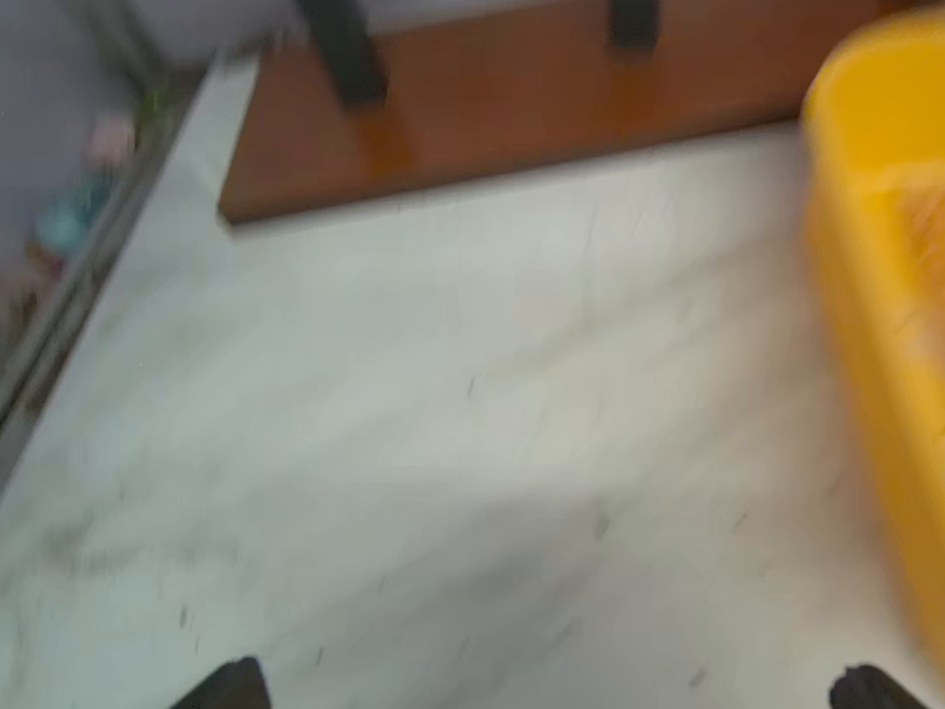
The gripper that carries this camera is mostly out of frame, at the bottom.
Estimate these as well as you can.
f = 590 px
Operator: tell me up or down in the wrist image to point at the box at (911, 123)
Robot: Up
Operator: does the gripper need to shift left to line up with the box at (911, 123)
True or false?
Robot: False
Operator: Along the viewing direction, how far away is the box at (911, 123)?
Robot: About 277 mm
